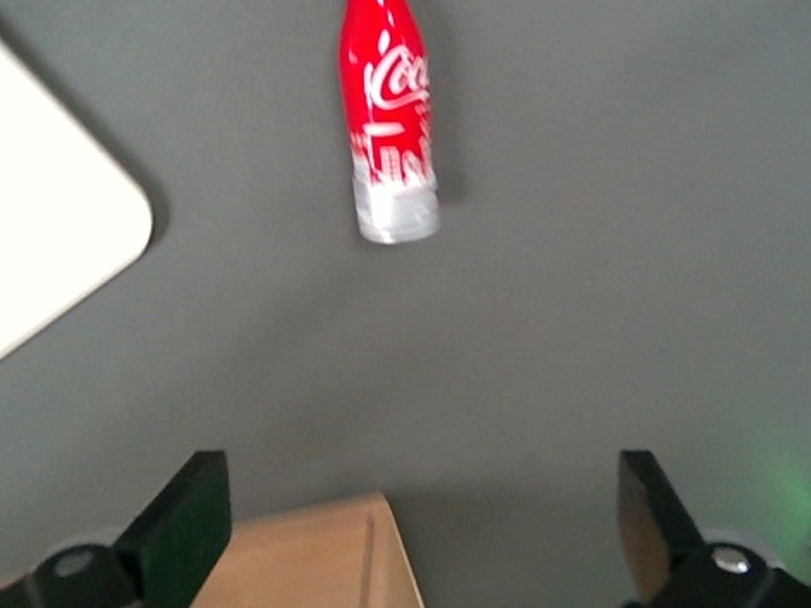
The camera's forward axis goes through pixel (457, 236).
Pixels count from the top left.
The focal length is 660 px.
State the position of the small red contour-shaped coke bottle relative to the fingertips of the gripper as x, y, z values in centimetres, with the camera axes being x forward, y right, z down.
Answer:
[21.5, -3.0, -14.0]
